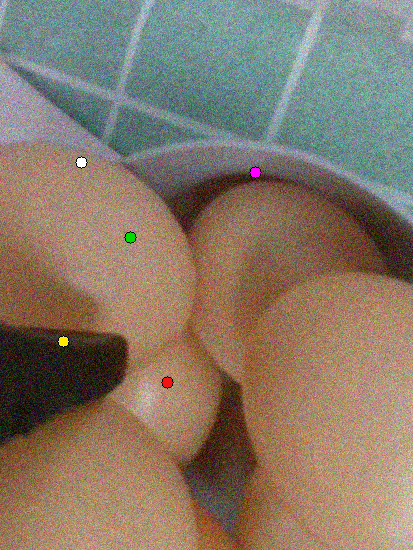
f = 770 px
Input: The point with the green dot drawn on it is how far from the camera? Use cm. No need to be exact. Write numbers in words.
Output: Thirteen centimetres.
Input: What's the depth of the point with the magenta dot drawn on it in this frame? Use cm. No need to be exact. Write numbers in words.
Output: Sixteen centimetres.
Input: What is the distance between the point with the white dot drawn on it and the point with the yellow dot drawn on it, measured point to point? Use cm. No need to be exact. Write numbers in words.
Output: Five centimetres.
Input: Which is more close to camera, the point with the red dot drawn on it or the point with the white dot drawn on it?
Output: The point with the white dot drawn on it.
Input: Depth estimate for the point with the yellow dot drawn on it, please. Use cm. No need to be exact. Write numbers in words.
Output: Nine centimetres.
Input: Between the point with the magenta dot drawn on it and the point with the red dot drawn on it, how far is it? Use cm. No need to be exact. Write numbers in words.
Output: Five centimetres.
